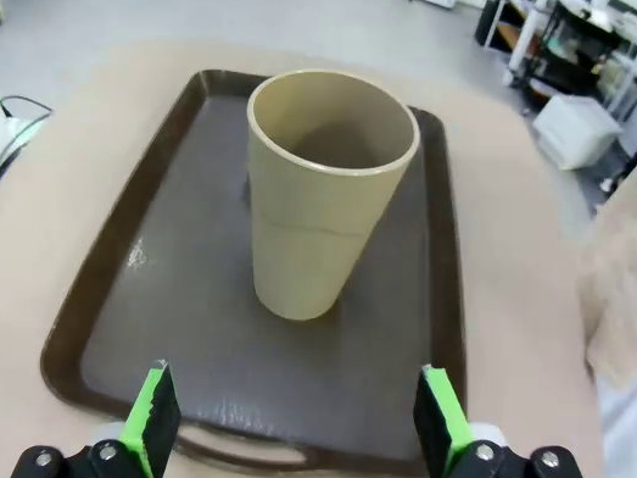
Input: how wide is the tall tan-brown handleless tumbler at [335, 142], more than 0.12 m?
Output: nope
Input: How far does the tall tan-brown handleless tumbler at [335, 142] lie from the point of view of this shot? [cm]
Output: about 26.4 cm
